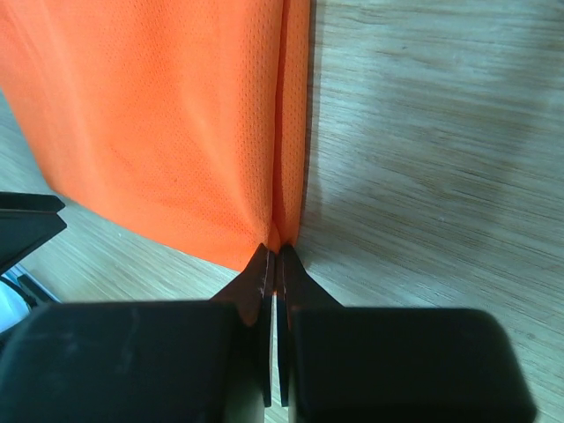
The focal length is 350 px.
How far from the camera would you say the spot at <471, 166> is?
I'd say 3.7 inches.

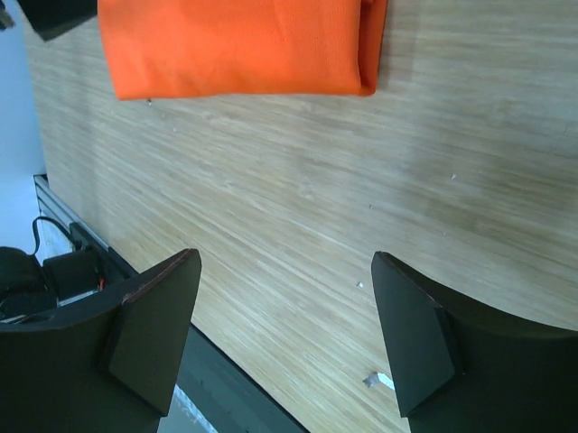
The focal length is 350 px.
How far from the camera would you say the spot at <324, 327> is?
I'd say 9.3 inches.

